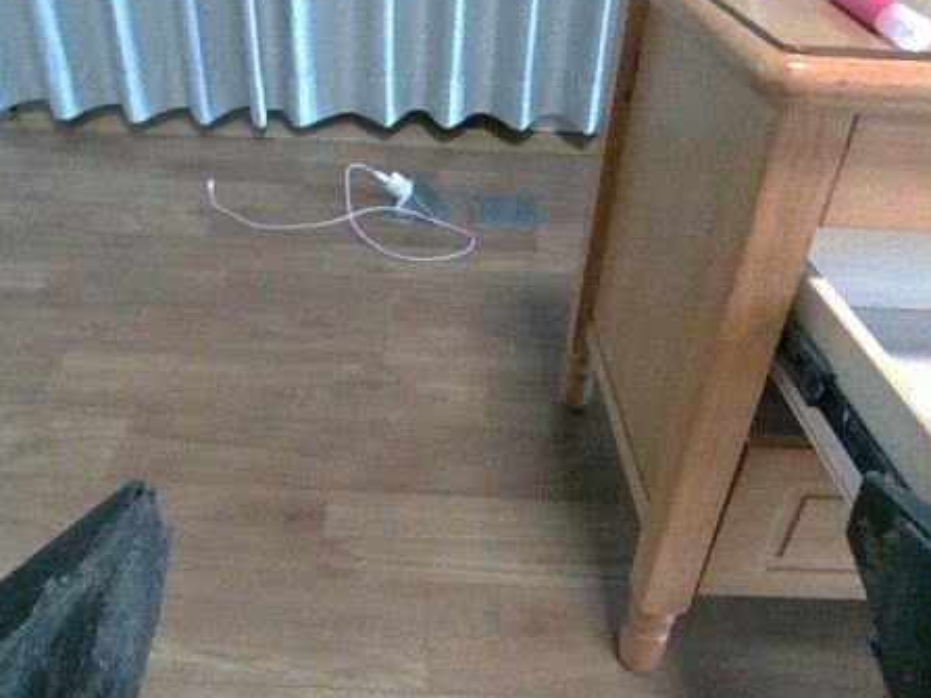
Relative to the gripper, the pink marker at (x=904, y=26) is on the right.
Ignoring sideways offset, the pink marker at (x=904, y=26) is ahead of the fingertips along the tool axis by 13.2 in.
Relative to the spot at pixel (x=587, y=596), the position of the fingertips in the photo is higher.
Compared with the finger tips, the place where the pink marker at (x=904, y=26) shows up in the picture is higher.
